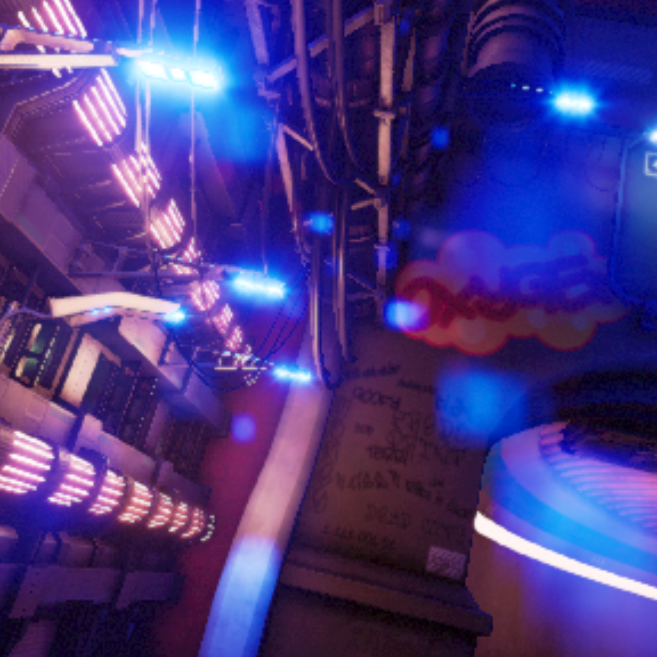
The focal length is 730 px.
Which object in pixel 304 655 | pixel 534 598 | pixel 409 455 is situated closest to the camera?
pixel 304 655

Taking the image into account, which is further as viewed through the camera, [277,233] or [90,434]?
[277,233]

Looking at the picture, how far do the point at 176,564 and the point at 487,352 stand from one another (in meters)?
10.8

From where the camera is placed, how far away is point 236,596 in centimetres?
1585

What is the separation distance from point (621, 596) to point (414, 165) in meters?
43.9

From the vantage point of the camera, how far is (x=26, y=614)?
1225cm

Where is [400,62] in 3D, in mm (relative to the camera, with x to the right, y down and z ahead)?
(1163, -4263, 11235)

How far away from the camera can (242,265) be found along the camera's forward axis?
72.3ft

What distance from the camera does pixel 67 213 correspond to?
1122 cm

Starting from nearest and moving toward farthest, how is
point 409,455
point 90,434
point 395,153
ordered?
point 90,434, point 395,153, point 409,455

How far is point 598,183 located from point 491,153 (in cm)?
353

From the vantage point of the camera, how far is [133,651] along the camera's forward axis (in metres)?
19.4

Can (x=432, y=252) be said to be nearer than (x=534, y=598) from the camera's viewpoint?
Yes

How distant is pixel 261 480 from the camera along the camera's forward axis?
59.1 ft

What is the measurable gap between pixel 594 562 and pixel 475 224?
1372 inches

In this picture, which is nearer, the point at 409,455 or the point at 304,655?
the point at 304,655

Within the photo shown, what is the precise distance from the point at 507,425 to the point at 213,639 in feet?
37.4

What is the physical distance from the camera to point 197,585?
21687mm

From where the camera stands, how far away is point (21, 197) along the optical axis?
921 centimetres

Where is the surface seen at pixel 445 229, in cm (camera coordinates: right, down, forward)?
(372, -319, 2253)

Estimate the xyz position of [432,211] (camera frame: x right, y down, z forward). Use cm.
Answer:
(333, -380, 2275)

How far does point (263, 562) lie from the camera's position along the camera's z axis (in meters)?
16.3

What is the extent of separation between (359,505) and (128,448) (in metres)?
7.21
